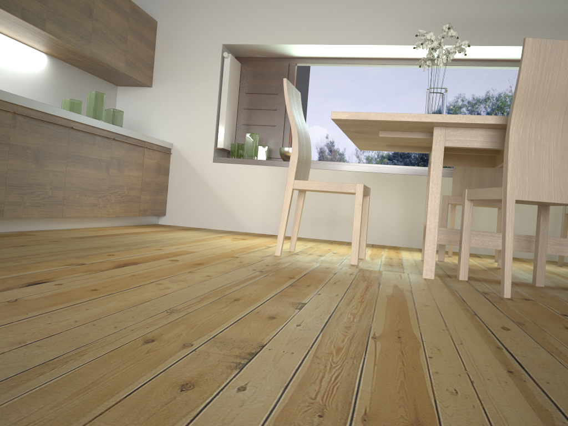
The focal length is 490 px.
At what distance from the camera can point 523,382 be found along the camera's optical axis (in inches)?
36.4

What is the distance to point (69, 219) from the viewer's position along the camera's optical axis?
3.49 meters

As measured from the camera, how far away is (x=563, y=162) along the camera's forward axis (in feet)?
6.46

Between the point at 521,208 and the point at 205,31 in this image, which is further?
the point at 205,31

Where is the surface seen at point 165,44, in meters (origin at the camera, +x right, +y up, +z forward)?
(-1.18, 1.52, 4.87)

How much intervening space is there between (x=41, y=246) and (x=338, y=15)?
10.8 feet

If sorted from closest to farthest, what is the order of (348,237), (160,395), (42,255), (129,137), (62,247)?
(160,395) → (42,255) → (62,247) → (129,137) → (348,237)

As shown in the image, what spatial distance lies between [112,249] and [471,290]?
5.57 feet

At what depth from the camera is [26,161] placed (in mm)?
2951

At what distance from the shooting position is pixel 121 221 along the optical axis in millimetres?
4169

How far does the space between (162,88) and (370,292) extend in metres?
3.71

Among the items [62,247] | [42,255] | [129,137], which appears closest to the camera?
[42,255]

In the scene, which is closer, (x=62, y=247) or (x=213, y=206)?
(x=62, y=247)

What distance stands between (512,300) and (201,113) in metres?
3.56

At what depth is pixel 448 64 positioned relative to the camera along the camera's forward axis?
4.67 m

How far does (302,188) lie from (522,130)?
3.89 feet

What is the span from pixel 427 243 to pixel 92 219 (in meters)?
2.59

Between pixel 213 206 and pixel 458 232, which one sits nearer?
pixel 458 232

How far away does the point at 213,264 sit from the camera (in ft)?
7.31

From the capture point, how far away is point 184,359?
902mm

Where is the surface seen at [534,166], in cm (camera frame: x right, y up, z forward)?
(101, 13, 197)

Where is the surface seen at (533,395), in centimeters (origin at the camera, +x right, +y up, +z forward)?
(44, -34, 86)

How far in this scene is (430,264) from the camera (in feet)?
7.58
